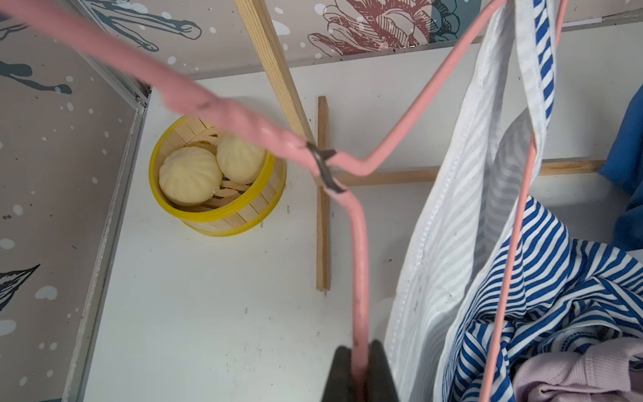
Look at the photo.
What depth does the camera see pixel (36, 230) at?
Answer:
43 centimeters
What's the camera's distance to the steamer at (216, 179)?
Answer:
43 centimeters
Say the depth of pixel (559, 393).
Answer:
24 centimeters
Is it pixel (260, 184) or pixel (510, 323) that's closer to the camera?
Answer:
pixel (510, 323)
